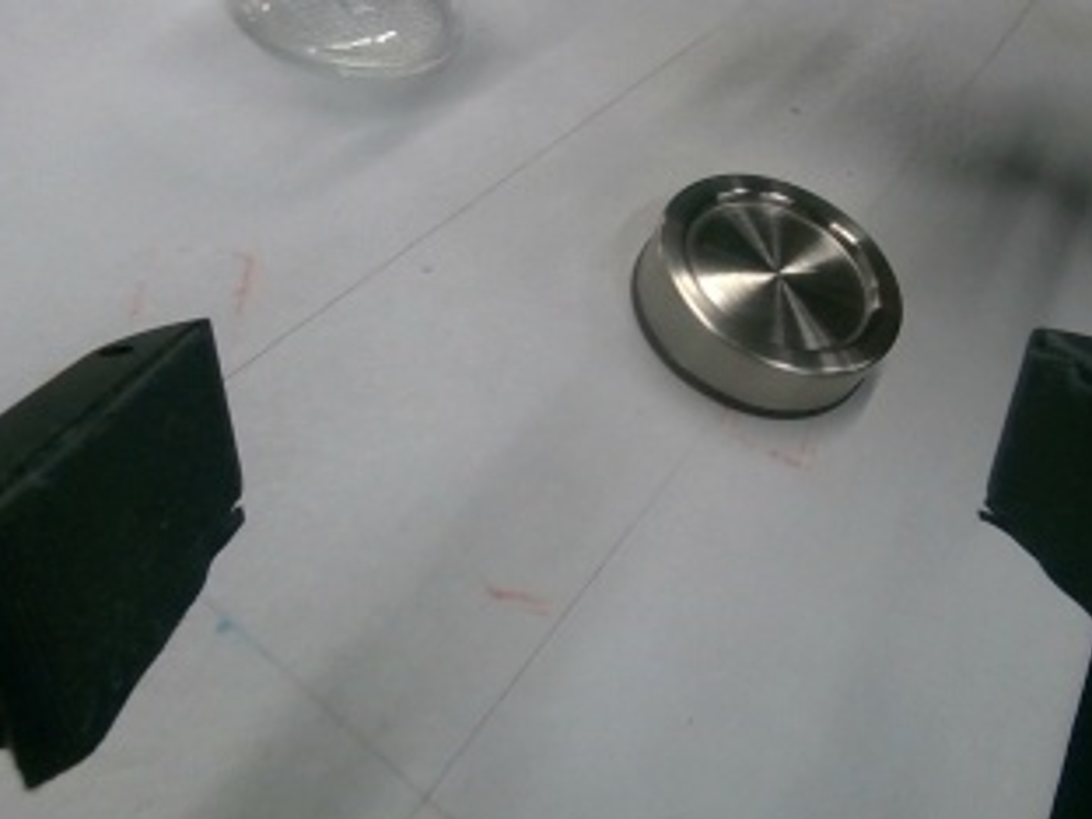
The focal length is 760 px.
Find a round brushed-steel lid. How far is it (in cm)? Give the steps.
Pixel: (764, 285)
Edge pixels: (652, 235), (879, 359)
Size in pixels = sqrt((879 - 652)**2 + (359 - 235)**2) = 259 px
Physical size ~ 6.8 cm
Distance from the camera = focal length * physical size / size in pixels = 760 * 6.8 / 259 = 20.0 cm
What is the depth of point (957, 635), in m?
0.182
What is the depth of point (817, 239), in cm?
21.9
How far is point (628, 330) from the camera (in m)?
0.208
